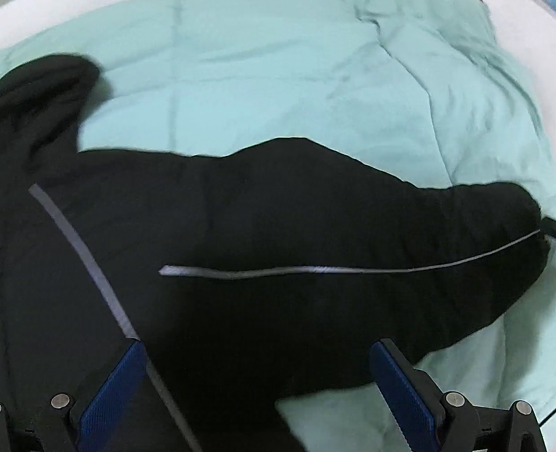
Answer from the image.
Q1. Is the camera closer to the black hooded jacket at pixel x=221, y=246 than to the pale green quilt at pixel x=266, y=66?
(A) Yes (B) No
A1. A

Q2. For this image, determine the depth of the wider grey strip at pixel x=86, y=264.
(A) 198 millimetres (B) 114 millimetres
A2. A

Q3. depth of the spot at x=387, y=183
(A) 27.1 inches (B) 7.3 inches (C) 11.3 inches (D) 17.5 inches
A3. C

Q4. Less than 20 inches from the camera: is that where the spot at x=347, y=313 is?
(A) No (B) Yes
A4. B

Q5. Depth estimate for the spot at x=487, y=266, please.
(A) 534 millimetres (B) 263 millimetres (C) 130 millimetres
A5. B

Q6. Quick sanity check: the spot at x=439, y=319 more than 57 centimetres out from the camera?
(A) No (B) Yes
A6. A

